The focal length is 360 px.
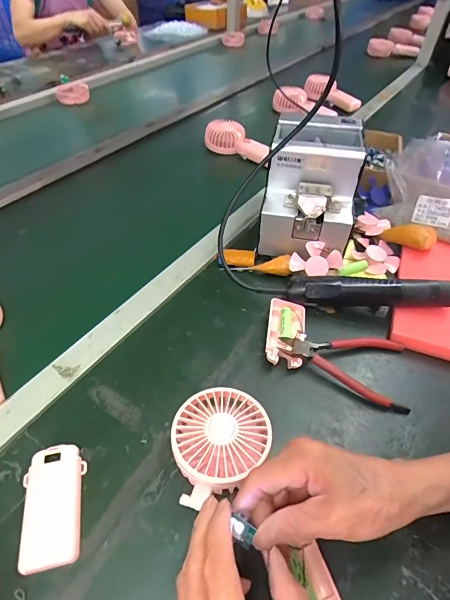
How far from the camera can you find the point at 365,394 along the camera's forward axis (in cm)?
39.0

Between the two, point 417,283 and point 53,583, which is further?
point 417,283

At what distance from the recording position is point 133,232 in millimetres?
994

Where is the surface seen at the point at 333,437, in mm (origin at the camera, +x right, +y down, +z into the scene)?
(109, 138, 367)

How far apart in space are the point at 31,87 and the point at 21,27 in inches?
15.98

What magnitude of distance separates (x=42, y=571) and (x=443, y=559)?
32.1 cm

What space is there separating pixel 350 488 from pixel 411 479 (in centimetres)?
4.7

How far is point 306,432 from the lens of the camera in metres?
0.373

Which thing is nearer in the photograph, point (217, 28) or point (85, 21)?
point (85, 21)

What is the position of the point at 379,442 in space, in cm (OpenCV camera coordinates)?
(15.5, 14.2, 36.4)

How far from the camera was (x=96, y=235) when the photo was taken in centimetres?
96.0

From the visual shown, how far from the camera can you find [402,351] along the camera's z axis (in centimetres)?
43.1

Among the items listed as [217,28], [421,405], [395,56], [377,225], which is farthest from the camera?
[217,28]

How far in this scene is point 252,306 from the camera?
19.35 inches

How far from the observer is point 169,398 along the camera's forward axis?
0.389m

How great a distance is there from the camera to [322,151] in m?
0.475

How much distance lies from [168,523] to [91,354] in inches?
7.98

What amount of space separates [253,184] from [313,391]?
0.296 meters

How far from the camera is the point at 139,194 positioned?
0.969 meters

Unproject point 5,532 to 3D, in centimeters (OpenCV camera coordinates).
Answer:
(-18.4, 19.5, 30.4)

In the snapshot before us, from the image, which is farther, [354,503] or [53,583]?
[53,583]

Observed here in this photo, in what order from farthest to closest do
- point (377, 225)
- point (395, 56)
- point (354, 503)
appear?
point (395, 56), point (377, 225), point (354, 503)

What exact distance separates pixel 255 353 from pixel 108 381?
0.560 ft
